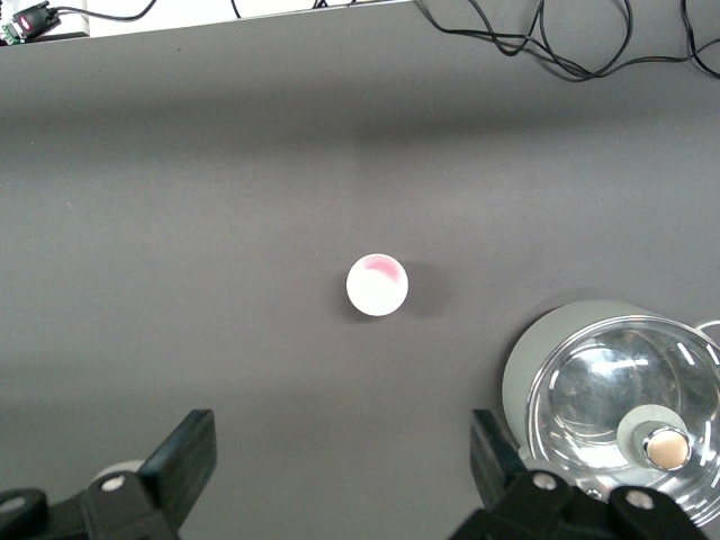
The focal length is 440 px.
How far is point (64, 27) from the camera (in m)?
0.68
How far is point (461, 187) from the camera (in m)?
0.61
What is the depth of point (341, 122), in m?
0.62
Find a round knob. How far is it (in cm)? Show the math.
Location: (666, 447)
Opposite edges: (667, 428), (667, 469)
Apparent span = 469 - 428 = 41 px
Actual span ≈ 3.8 cm
Distance from the camera = focal length · actual span / apparent span = 440 · 3.8 / 41 = 40.8 cm
